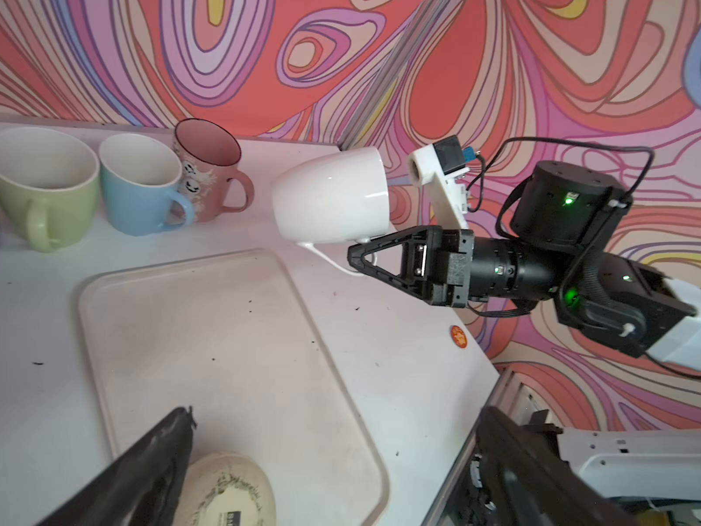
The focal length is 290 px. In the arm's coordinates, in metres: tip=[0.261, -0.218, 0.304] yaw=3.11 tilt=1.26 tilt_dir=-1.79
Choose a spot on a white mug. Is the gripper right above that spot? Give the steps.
White mug: at (330, 194)
Where the gripper would land: (192, 499)
Offset right in the picture ≈ 0.025 m
Offset up in the picture ≈ 0.187 m
Picture right, in the arm's axes = (cos(yaw), sin(yaw)) = (cos(3.11), sin(3.11)) = (-1.000, 0.032)
Picture up, in the arm's axes = (-sin(yaw), cos(yaw)) = (-0.032, -1.000)
Move = offset right · picture right + offset up · picture up = 0.025 · (-1.000, 0.032) + 0.187 · (-0.032, -1.000) = (-0.031, -0.186) m
Goal = tip + move = (0.261, -0.218) + (-0.031, -0.186) = (0.230, -0.404) m
Distance to move = √((-0.031)² + (-0.186)²) = 0.189 m
Lined up (within 0.02 m)? 0.189 ≥ 0.02, so no
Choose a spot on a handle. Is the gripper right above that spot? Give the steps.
Handle: at (240, 176)
Where the gripper would land: (192, 499)
Offset right in the picture ≈ -0.045 m, ignoring height (the point only appears right of the landing spot because of the viewpoint)
Offset up in the picture ≈ 0.332 m
Picture right, in the arm's axes = (cos(yaw), sin(yaw)) = (cos(3.11), sin(3.11)) = (-1.000, 0.032)
Picture up, in the arm's axes = (-sin(yaw), cos(yaw)) = (-0.032, -1.000)
Move = offset right · picture right + offset up · picture up = -0.045 · (-1.000, 0.032) + 0.332 · (-0.032, -1.000) = (0.034, -0.333) m
Goal = tip + move = (0.261, -0.218) + (0.034, -0.333) = (0.295, -0.551) m
Distance to move = √(0.034² + (-0.333)²) = 0.335 m
Lined up (within 0.02 m)? 0.335 ≥ 0.02, so no
